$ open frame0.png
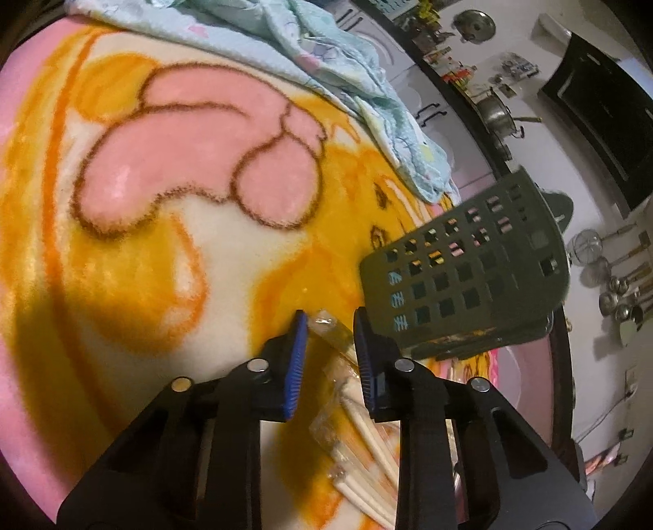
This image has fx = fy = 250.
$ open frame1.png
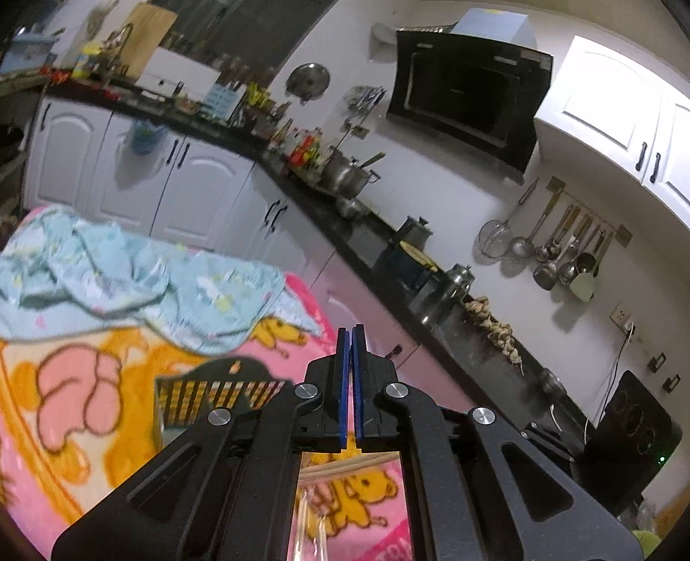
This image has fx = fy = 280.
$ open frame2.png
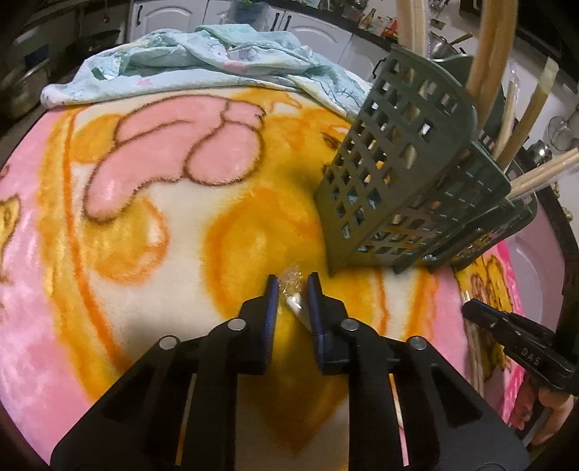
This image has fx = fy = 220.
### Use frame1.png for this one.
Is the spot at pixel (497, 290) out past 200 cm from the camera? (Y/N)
N

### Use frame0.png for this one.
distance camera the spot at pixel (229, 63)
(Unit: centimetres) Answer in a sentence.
The spot at pixel (229, 63) sits 14.2 cm from the camera.

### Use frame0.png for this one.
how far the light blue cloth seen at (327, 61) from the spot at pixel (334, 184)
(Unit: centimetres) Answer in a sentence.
The distance of the light blue cloth seen at (327, 61) from the spot at pixel (334, 184) is about 16.3 cm.

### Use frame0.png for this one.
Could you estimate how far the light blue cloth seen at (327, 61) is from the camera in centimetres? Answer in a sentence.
The light blue cloth seen at (327, 61) appears at a camera distance of 21.0 cm.

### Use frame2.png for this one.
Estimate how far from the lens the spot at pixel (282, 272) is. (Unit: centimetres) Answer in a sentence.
By my estimate, the spot at pixel (282, 272) is 12.3 cm from the camera.

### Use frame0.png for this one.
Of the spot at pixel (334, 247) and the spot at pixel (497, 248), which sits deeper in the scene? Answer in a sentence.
Looking at the spot at pixel (334, 247) and the spot at pixel (497, 248), the one further back is the spot at pixel (334, 247).

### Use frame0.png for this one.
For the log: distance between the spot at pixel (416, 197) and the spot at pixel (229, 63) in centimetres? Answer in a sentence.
Taking depth into account, the spot at pixel (416, 197) and the spot at pixel (229, 63) are 25.6 cm apart.

